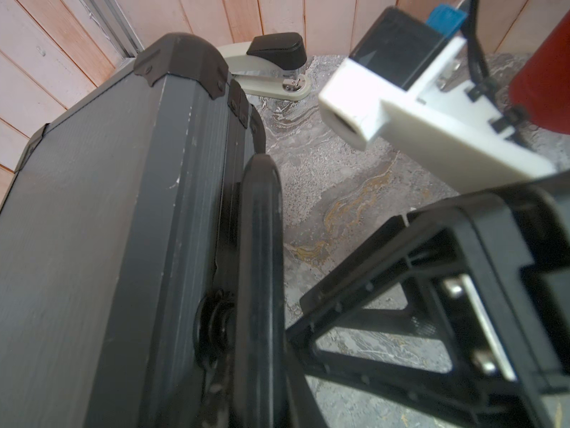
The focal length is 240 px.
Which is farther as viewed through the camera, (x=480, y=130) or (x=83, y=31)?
(x=83, y=31)

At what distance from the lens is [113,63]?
16.16 inches

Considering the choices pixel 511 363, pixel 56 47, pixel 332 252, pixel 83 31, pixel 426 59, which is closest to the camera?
pixel 511 363

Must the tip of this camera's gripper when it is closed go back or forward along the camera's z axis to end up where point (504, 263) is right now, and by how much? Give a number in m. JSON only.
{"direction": "back", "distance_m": 0.017}

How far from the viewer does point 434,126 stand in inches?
3.82

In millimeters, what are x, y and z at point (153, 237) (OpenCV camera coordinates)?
(-46, 8, 79)

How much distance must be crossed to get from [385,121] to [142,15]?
46.1cm

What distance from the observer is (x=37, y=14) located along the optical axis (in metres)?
0.301

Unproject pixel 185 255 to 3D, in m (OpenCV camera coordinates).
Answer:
(-0.037, 0.014, 0.084)

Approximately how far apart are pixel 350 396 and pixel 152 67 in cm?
24.4

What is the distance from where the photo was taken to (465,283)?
80 millimetres

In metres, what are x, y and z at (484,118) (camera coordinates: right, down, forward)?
(0.078, -0.035, 0.105)

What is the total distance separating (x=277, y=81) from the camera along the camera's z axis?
29.7 centimetres

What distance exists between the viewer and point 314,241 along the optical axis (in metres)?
0.236

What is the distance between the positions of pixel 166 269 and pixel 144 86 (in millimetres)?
96

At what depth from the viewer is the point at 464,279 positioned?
3.16 inches

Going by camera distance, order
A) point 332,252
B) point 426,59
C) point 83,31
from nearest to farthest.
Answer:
point 426,59, point 332,252, point 83,31

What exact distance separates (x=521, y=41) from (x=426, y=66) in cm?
34.6

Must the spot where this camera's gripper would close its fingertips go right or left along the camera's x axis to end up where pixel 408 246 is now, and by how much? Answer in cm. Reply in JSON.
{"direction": "right", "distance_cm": 5.4}

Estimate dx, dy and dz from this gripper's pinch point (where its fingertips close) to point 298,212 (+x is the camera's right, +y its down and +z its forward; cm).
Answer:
(2.3, -5.3, 15.5)

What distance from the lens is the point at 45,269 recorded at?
4.29 inches

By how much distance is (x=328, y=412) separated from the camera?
7.28 inches

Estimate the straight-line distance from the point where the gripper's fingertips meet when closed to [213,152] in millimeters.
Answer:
86

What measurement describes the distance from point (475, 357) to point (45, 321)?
165mm

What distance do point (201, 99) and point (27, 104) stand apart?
1.258 ft

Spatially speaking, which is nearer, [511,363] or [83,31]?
[511,363]
